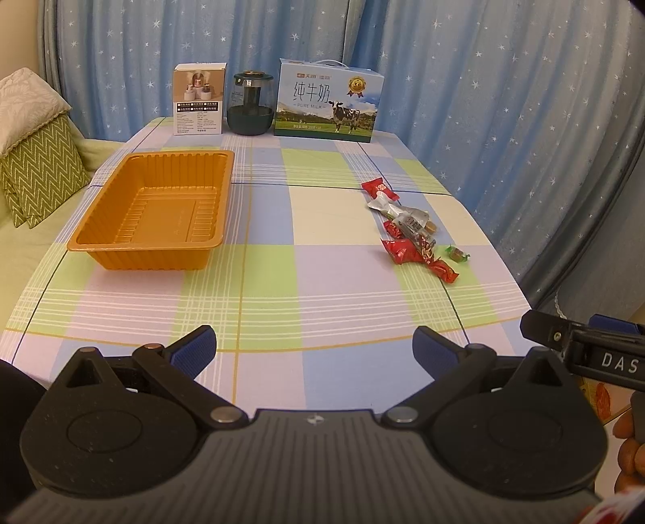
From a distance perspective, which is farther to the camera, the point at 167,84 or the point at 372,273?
the point at 167,84

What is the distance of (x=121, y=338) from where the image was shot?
287 mm

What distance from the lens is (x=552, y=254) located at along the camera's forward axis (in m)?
1.120

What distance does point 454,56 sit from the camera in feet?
2.453

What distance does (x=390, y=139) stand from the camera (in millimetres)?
880

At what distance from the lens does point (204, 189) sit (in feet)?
1.724

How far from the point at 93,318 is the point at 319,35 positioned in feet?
2.968

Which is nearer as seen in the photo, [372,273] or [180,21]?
[372,273]

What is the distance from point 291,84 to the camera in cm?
67.5

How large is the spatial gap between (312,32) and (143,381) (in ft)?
3.195

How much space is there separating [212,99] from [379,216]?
1.690ft

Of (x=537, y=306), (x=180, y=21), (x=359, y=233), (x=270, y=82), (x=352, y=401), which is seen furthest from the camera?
(x=537, y=306)

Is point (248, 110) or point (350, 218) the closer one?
point (350, 218)

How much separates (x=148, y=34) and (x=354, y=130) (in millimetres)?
904

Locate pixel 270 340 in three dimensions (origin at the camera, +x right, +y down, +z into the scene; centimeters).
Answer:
(-5.0, 9.5, 32.6)

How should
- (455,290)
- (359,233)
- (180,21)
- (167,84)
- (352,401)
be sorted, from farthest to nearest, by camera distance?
(167,84) → (180,21) → (359,233) → (455,290) → (352,401)

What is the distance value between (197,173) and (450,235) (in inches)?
19.31

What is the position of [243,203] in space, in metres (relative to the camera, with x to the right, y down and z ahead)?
(-0.125, -0.090, 0.510)

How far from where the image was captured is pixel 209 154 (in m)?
0.504

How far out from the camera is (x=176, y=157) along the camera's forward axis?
49.1 cm

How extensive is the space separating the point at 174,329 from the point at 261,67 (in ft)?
3.112

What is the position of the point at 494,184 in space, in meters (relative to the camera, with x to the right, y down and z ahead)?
(0.750, -0.295, 1.075)

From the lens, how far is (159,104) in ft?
3.304
